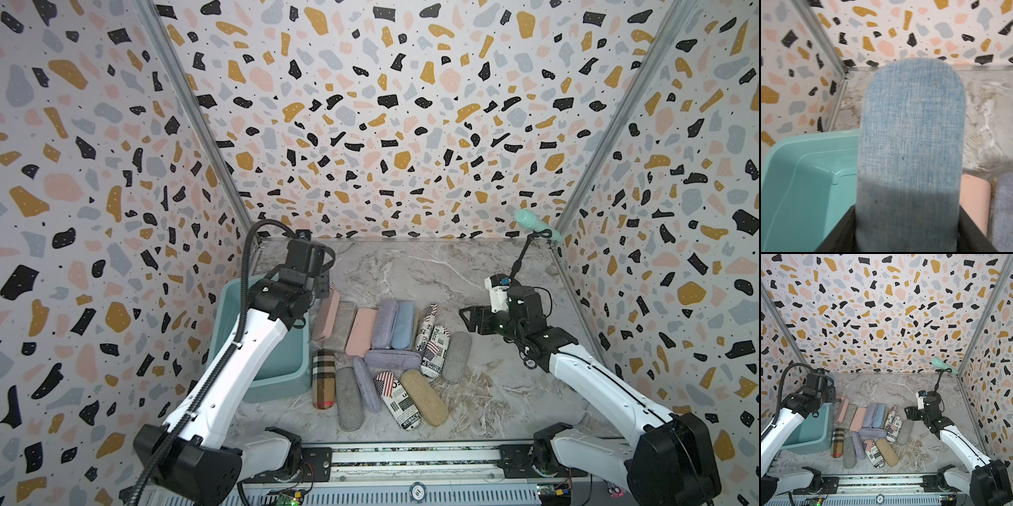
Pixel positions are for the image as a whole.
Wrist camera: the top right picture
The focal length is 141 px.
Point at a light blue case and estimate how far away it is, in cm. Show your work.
Position in the image: (912, 130)
Edge pixels: (858, 153), (962, 158)
Size in pixels = sqrt((962 - 858)^2 + (158 - 153)^2) = 104 px
Real size: about 5.4 cm
Distance from the camera = focal length * real size / size in pixels = 141 * 5.4 / 104 = 7.3 cm
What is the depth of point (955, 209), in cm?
7.1
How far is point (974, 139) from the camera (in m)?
0.38
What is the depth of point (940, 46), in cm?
45.3
